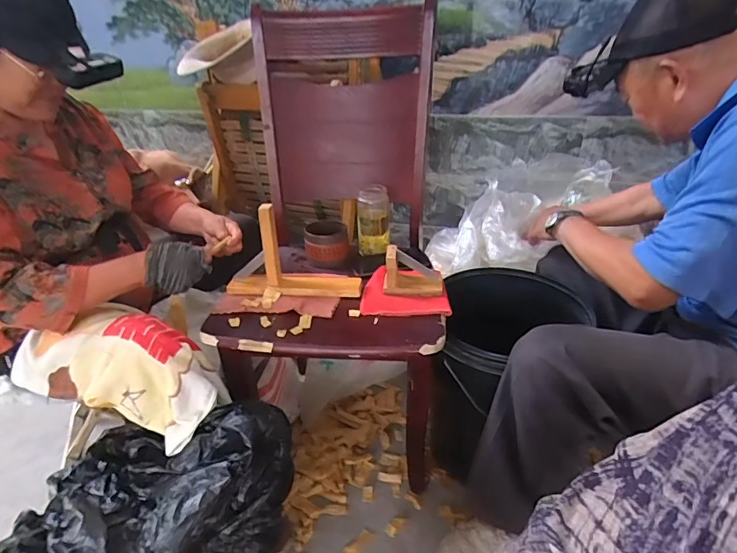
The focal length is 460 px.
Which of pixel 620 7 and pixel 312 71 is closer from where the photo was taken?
pixel 620 7

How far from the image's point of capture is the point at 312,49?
995 millimetres

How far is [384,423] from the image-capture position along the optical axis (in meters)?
1.16

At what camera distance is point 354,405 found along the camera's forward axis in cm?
122.3

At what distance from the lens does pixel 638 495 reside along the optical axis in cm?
25.3

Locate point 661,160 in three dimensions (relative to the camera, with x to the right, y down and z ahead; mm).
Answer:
(906, -359, 1419)

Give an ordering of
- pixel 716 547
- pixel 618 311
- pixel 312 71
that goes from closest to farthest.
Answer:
pixel 716 547, pixel 618 311, pixel 312 71

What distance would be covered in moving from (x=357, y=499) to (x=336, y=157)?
2.506 ft

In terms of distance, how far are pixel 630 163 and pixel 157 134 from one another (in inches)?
69.64

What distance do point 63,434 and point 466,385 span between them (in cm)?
105.3

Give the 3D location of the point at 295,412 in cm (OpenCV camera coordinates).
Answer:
(-18.4, 34.5, 116.3)

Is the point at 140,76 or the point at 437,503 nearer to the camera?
the point at 437,503

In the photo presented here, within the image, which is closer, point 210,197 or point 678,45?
point 678,45

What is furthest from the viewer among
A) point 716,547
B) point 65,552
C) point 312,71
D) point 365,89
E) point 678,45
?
point 312,71

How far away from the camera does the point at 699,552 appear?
0.21 metres

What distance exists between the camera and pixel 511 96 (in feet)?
4.76

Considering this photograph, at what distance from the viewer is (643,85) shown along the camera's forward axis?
0.74 m

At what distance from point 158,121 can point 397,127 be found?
4.186 ft

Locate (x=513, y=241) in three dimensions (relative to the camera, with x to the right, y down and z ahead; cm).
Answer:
(34.9, -8.4, 110.7)

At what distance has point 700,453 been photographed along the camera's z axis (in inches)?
8.99

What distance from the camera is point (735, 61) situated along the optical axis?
0.68m

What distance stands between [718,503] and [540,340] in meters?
0.48

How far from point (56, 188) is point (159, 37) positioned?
1.16 meters
